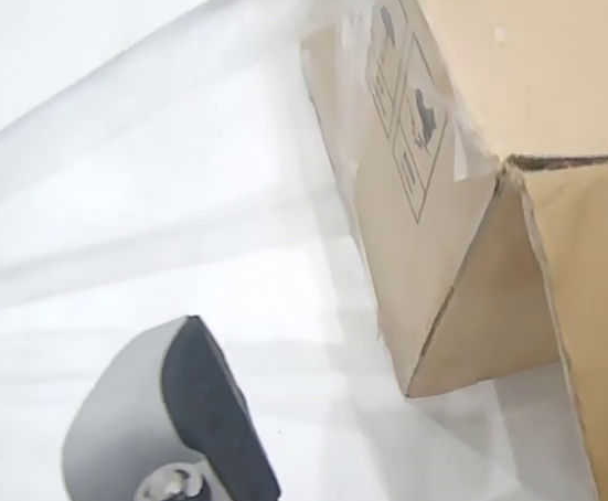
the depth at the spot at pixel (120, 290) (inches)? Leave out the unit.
11.4
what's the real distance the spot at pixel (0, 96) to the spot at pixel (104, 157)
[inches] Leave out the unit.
2.9
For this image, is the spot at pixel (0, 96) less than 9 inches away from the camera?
no
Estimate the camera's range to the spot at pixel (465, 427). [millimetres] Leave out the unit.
242
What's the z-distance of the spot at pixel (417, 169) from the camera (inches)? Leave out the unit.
6.7
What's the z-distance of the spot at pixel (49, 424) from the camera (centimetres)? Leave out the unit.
25.1
